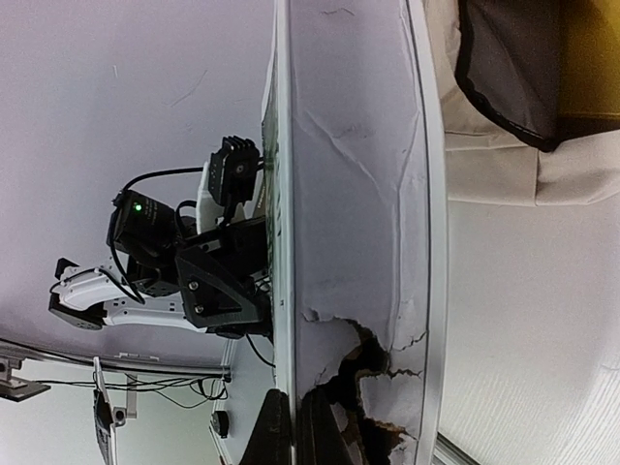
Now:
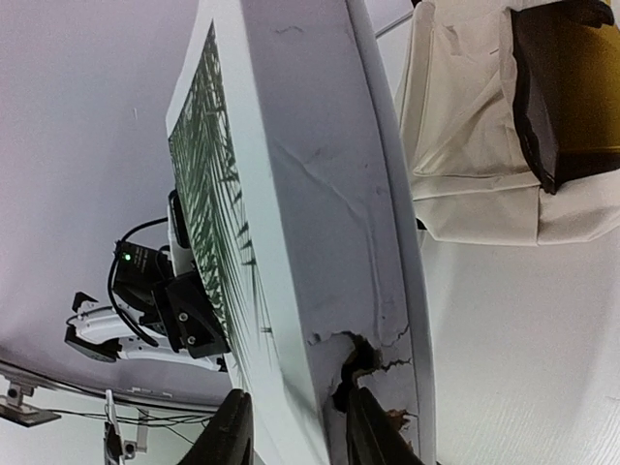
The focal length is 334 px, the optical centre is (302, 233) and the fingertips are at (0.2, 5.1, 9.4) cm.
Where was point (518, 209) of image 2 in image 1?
[516, 168]
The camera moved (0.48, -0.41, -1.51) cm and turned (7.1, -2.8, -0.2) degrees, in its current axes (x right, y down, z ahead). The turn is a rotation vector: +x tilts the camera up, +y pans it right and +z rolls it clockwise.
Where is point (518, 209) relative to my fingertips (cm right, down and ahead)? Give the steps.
In image 1: (516, 168)
Lens distortion: too large to triangulate
Estimated depth ≈ 26.3 cm
Right of the camera ≈ 19.8 cm
Down from the camera ≈ -2.2 cm
From the fingertips = (right, down, depth) - fingertips = (19.8, -2.2, 26.3) - (0.2, 5.1, 9.4) = (19.6, -7.3, 16.9) cm
Between the fingers? no
